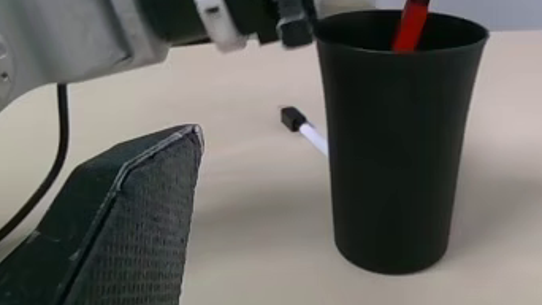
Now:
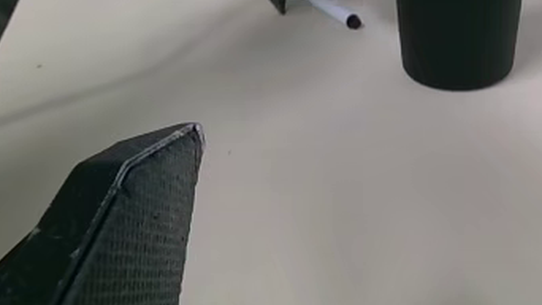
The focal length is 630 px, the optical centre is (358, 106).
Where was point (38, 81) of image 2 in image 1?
out of view
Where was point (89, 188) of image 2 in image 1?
on the gripper
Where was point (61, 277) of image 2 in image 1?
on the gripper
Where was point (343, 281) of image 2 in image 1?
out of view
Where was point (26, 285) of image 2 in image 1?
on the gripper
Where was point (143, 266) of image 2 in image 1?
on the gripper
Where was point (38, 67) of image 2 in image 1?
out of view
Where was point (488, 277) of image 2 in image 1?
out of view
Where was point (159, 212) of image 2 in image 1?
on the gripper
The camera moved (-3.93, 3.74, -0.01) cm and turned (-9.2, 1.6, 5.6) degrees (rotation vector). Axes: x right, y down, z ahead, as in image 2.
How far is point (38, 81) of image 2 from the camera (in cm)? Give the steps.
Same point in image 1: out of view, so can't triangulate
Depth by eye ≈ 38.2 cm
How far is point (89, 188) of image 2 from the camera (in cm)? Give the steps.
Same point in image 1: it moves with the camera, so can't triangulate
Depth by eye ≈ 7.0 cm
